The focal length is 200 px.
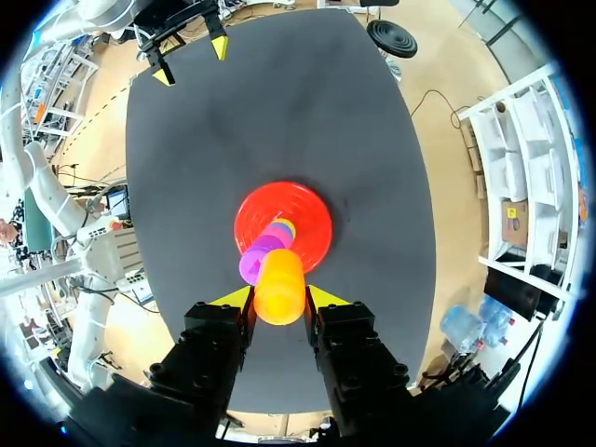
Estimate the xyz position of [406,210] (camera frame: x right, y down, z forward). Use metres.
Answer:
(0.226, -0.013, 0.323)

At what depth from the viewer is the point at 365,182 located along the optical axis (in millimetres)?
329

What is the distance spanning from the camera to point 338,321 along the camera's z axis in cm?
7.5

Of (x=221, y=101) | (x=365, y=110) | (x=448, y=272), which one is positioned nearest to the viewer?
(x=365, y=110)

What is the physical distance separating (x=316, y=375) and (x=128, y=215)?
1118 mm

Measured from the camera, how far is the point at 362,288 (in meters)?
0.34

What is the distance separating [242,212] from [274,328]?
9.77 inches

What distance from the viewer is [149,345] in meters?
1.35

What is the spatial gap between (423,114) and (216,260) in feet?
4.68

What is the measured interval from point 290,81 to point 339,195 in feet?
0.81

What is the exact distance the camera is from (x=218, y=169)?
356 millimetres

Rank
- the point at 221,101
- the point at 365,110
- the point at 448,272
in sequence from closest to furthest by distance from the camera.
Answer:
the point at 365,110 < the point at 221,101 < the point at 448,272

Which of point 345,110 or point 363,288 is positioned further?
point 363,288

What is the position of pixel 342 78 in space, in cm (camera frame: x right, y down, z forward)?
(11.1, -27.9, 31.2)

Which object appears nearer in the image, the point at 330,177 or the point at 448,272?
the point at 330,177

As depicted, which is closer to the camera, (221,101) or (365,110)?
(365,110)

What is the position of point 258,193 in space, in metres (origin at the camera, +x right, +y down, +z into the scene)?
(-0.048, -0.041, 0.330)

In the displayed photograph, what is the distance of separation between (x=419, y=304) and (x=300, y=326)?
268mm

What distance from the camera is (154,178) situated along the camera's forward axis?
374 mm

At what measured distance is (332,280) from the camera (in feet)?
1.15

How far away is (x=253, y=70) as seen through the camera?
1.079 feet

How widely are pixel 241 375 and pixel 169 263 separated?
1.143 ft

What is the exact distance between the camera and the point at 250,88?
1.097ft
